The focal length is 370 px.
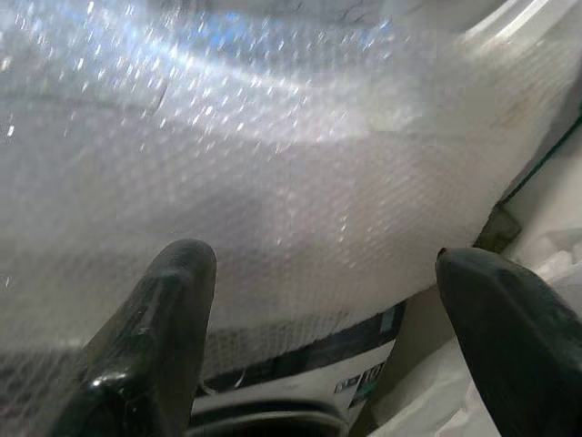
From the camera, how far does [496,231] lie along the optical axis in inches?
19.92

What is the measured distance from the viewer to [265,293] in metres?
0.313

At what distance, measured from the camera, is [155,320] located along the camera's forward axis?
2.51 inches

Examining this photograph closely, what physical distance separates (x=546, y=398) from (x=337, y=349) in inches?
17.19

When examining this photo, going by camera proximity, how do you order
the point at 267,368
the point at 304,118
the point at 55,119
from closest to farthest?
the point at 55,119 < the point at 304,118 < the point at 267,368

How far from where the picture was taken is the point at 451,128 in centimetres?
29.1

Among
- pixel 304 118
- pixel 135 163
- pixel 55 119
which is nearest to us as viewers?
pixel 55 119

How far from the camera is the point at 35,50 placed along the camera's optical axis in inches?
6.51

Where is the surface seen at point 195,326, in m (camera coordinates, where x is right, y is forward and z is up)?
(-0.021, 0.081, -0.023)

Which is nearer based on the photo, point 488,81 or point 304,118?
point 304,118

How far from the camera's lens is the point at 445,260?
0.320ft

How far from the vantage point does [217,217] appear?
0.248 metres

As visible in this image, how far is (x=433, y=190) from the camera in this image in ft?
1.064

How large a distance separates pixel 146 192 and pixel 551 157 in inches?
18.99

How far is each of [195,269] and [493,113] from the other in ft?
1.016

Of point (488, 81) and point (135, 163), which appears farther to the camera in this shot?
point (488, 81)

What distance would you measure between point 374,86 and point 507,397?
0.222 metres

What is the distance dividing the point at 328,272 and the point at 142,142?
7.41 inches

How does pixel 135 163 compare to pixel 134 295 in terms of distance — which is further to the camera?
pixel 135 163

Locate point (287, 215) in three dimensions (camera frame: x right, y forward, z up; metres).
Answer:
(-0.003, 0.265, 0.006)

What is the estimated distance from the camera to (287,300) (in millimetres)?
332

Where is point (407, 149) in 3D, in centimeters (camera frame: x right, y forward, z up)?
(9.0, 28.1, 5.7)

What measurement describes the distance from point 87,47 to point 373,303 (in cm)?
34.5
